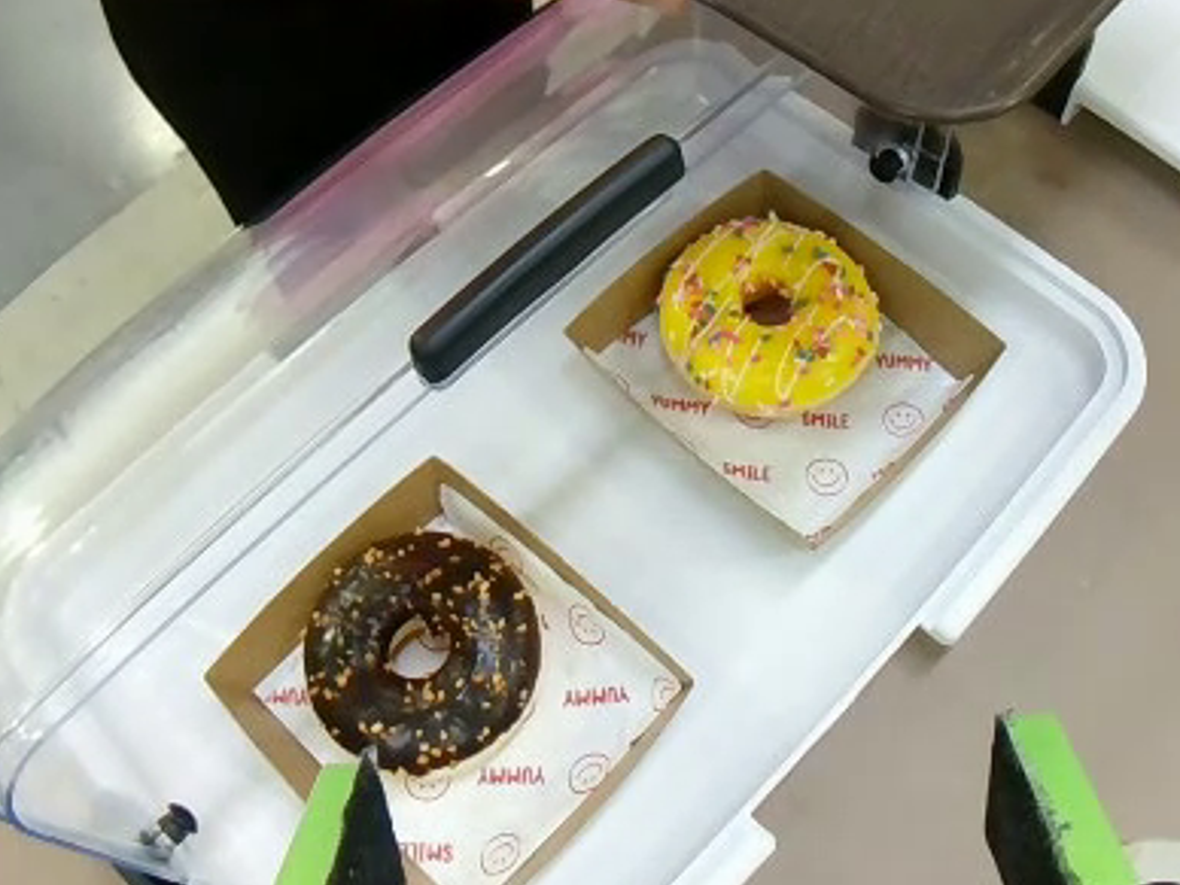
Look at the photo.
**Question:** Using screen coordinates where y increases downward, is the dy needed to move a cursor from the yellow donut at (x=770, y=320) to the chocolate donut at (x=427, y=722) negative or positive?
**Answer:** positive

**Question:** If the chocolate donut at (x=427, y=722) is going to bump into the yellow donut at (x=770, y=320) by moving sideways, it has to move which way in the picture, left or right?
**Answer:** right

